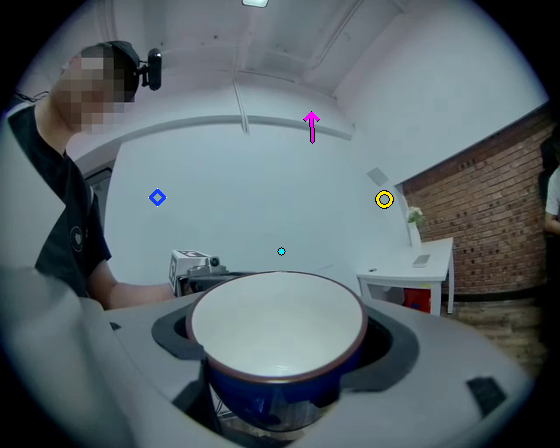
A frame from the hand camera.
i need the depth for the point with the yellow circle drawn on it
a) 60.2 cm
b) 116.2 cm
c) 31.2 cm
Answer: b)
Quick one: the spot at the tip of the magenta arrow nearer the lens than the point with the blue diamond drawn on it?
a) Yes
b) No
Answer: b)
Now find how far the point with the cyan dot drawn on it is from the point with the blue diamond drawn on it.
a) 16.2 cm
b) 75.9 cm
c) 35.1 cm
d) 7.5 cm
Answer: b)
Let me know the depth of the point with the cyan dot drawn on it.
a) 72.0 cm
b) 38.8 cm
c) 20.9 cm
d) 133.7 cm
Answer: a)
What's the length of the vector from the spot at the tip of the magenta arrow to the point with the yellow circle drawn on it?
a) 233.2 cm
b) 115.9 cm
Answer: b)
